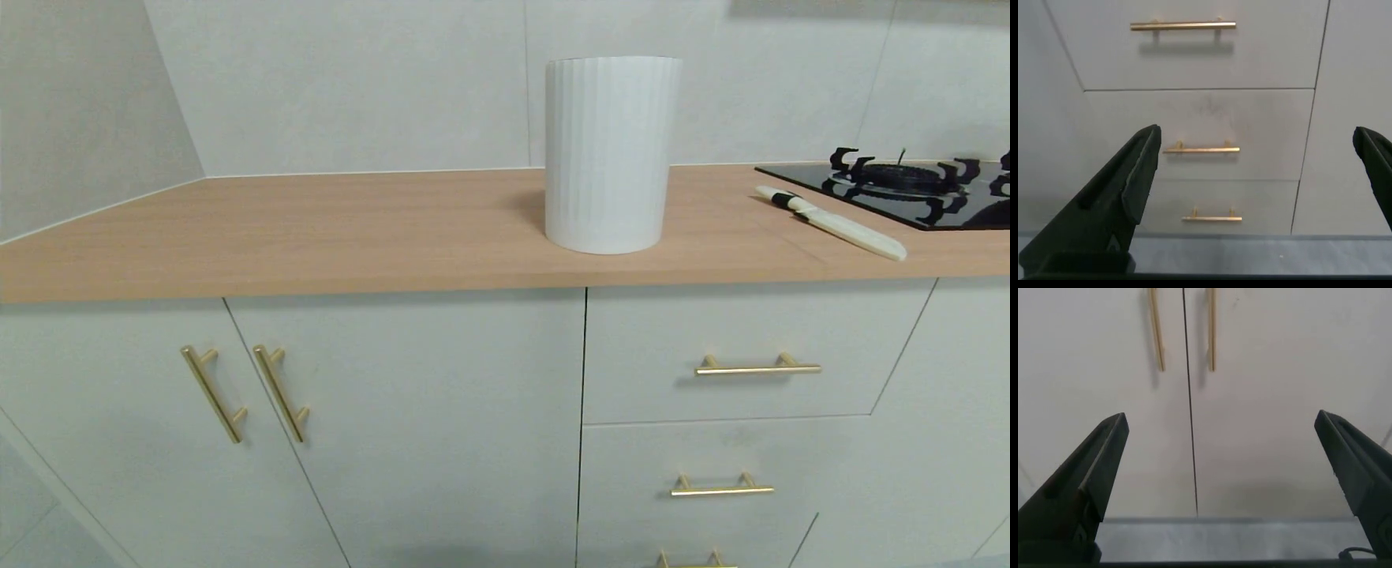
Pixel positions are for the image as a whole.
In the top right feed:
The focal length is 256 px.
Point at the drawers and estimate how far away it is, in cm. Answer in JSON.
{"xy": [1198, 58], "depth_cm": 39.8}
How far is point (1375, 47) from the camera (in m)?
0.391
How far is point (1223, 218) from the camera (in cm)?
66.3
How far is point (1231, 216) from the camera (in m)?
0.677
